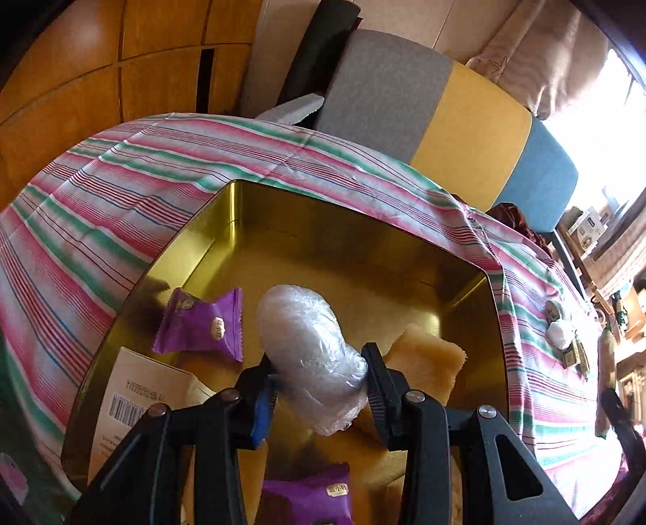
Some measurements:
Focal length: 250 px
- Give a pixel on a tan spongy block, and its distance along the optical axis in meters.
- (x=428, y=355), 0.15 meters
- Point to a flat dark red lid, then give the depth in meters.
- I don't see any flat dark red lid in this image.
- Is a barcode visible? True or false?
- true
- Give a pixel on a gold tin tray, and its distance along the optical axis in meters.
- (x=238, y=202), 0.22 meters
- Locate a purple snack packet and estimate the distance from the camera (meters).
- (x=202, y=323), 0.14 meters
